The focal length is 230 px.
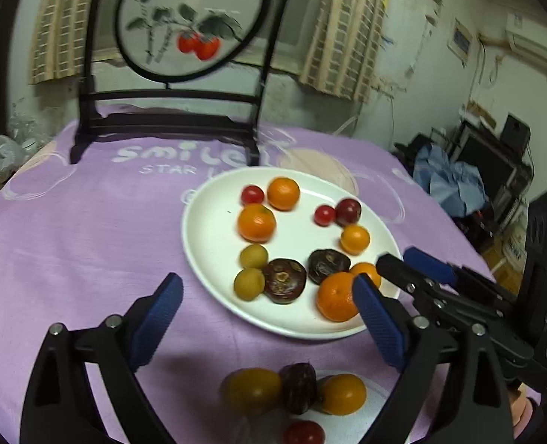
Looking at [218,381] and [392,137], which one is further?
[392,137]

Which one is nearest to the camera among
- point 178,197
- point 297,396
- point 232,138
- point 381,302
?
point 381,302

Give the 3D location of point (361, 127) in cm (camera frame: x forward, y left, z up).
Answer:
(113.4, -49.3, 51.7)

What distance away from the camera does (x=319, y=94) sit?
972 millimetres

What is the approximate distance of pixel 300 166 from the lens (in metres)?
0.415

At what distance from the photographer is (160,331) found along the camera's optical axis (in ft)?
0.271

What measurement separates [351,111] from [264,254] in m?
1.120

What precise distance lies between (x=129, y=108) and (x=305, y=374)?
2.070ft

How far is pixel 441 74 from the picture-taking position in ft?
3.055

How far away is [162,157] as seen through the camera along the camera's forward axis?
33.9 cm

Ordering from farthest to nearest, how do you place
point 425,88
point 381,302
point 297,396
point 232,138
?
point 425,88
point 232,138
point 297,396
point 381,302

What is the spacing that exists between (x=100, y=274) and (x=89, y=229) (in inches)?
2.63

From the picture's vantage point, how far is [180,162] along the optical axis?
335 mm

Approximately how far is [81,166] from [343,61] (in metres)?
0.914

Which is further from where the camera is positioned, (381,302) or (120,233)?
(120,233)

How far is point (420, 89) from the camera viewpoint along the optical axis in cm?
99.9

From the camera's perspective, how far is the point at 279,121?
3.402ft

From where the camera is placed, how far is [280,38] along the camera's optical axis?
79.3cm

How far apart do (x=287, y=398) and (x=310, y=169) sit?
0.366 meters

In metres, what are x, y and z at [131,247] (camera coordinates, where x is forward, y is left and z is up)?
(0.208, 0.148, -0.029)

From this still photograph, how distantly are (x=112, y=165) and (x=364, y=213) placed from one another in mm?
397

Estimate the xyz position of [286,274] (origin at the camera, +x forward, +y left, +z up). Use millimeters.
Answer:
(201, -12, -46)

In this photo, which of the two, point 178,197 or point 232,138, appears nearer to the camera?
point 178,197
